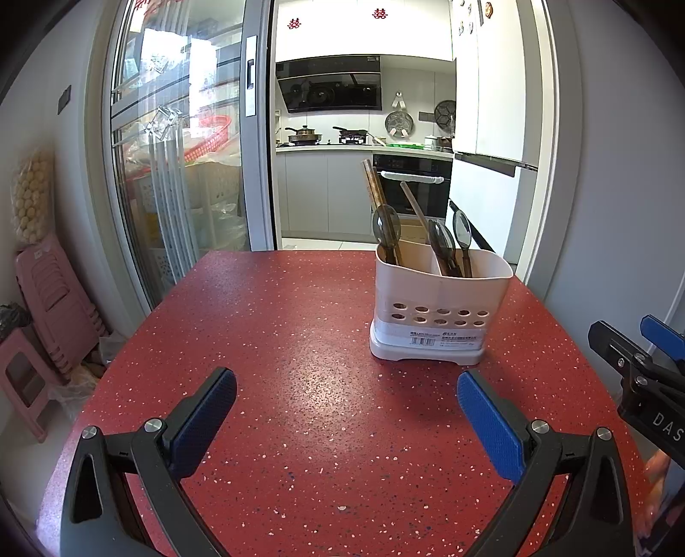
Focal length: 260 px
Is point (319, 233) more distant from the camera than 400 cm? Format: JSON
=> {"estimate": false}
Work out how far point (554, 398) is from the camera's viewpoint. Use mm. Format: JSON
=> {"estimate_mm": 244}
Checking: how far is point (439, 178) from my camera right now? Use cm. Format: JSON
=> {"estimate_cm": 168.4}
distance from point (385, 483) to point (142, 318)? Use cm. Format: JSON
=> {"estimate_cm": 119.6}
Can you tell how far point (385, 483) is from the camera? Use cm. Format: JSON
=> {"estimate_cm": 18.9}
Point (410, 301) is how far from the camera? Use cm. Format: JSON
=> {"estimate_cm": 27.3}
